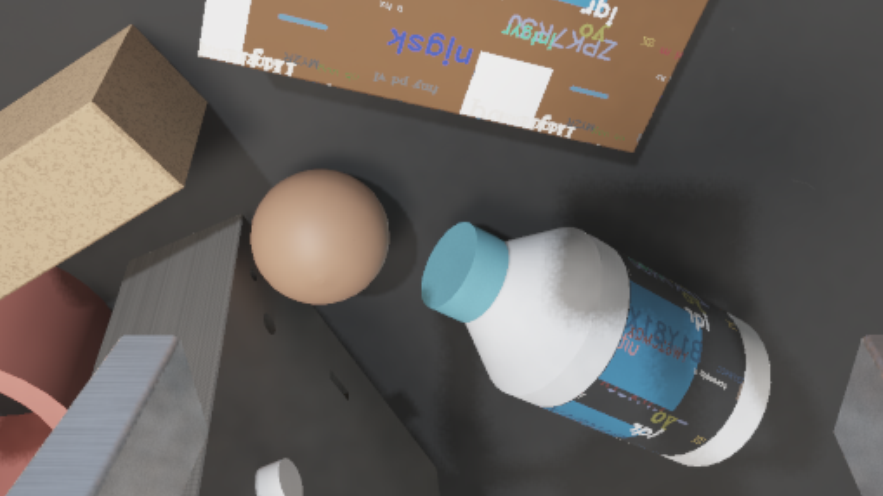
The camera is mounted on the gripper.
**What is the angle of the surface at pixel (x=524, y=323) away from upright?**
53 deg.

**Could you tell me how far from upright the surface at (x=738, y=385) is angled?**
47 deg.

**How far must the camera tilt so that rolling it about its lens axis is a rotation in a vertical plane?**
51 deg.

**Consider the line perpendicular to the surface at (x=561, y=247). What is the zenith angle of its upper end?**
85 deg.

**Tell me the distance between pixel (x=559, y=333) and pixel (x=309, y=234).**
8 centimeters.

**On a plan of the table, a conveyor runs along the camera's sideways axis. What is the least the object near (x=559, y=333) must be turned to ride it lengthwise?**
36 deg.

